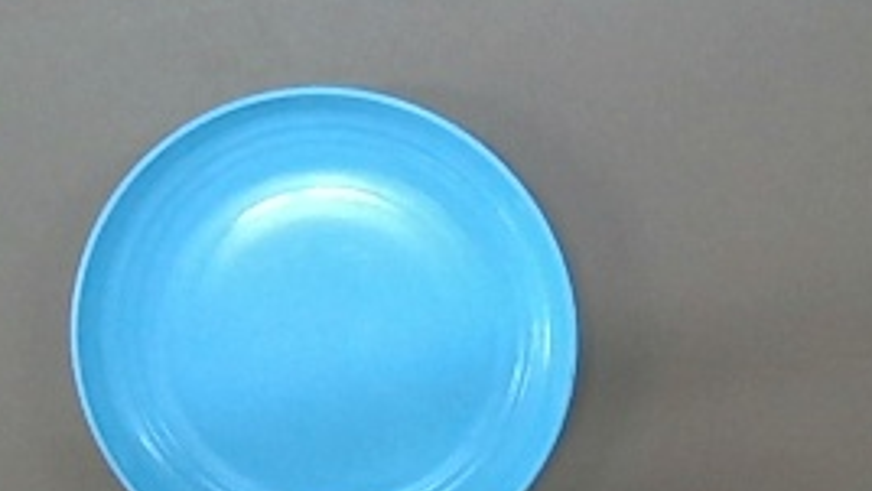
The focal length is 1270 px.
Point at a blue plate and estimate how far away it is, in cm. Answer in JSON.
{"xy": [330, 323], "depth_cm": 51.1}
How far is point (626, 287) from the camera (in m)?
0.51
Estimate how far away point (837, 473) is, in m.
0.53
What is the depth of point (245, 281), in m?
0.51
